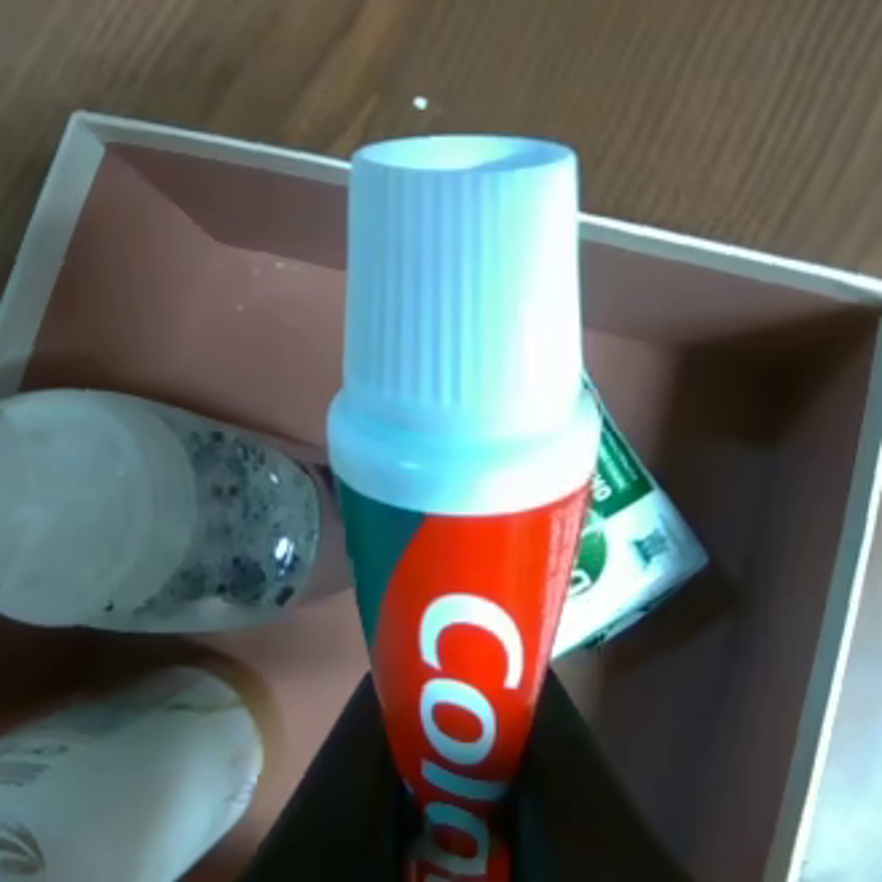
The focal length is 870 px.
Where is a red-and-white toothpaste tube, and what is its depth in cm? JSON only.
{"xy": [462, 416], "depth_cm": 5.7}
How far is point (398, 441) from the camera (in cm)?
5.8
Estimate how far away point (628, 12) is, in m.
0.288
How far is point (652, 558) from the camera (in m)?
0.232
